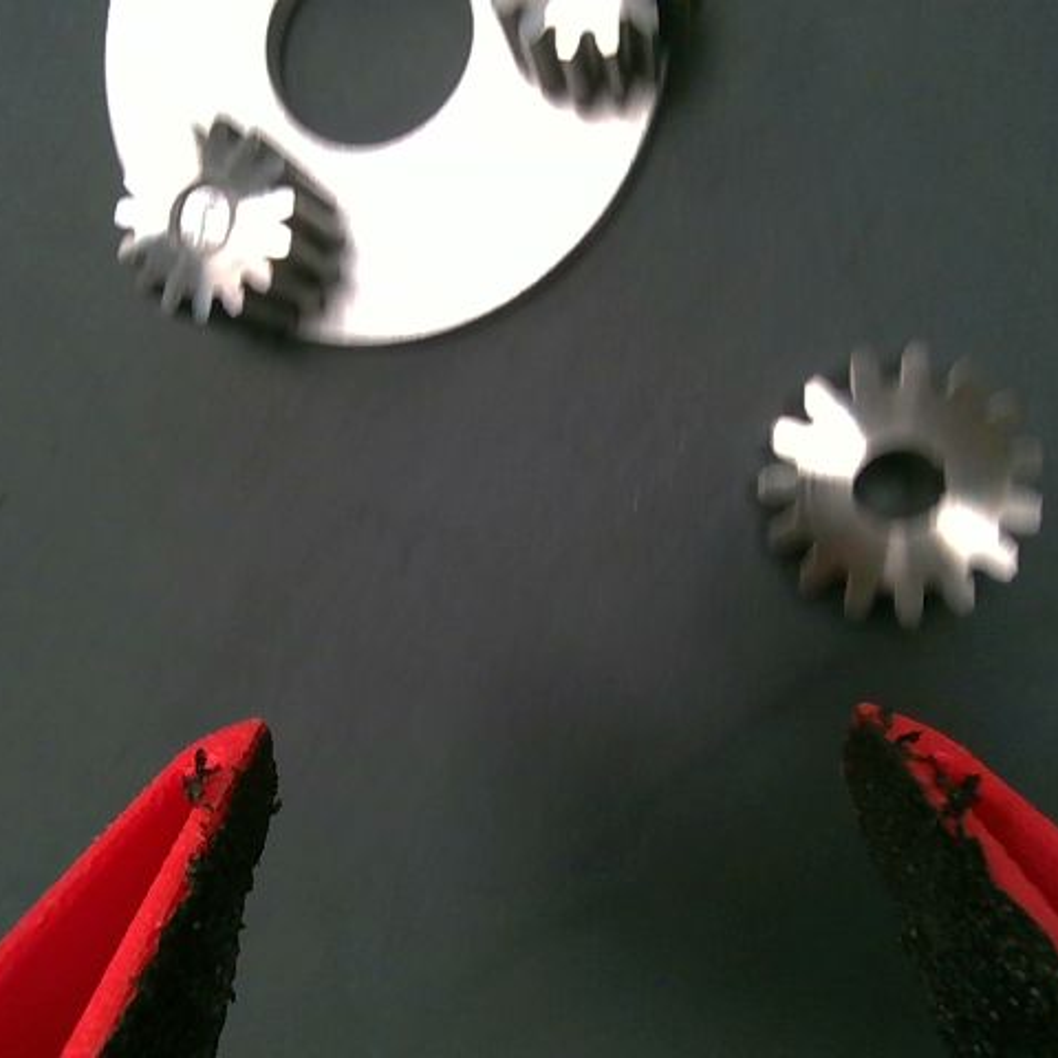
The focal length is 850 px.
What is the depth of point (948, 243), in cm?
17.9
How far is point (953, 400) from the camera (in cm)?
17.6
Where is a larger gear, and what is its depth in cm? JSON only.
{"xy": [900, 483], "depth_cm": 18.0}
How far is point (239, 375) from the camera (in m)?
0.214
